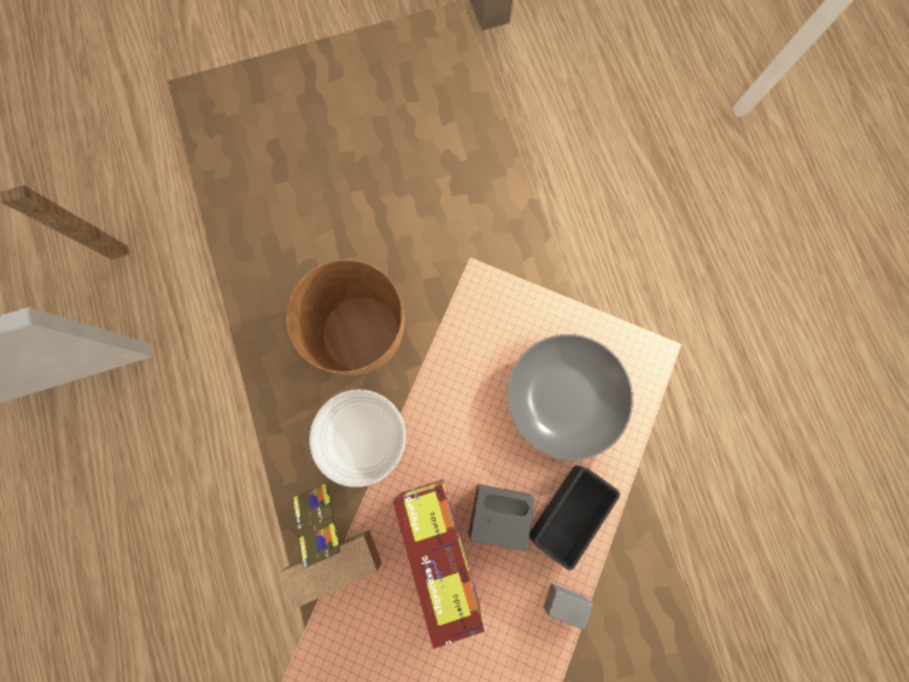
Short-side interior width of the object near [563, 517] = 5.3 centimetres
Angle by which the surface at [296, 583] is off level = 0 degrees
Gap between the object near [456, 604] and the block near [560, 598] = 8.4 centimetres
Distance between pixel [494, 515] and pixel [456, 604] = 11.4 centimetres
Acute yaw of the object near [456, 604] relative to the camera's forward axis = 20 degrees
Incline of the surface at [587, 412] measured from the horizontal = 2 degrees
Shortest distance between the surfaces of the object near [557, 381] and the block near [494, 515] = 5.7 centimetres
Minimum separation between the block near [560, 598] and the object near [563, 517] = 3.0 centimetres
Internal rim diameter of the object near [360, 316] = 14.1 centimetres
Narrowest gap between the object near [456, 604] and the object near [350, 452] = 2.9 centimetres
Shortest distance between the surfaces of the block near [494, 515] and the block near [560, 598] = 6.3 centimetres
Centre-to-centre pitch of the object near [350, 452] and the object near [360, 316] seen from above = 14.9 centimetres
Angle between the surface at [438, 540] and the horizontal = 0 degrees
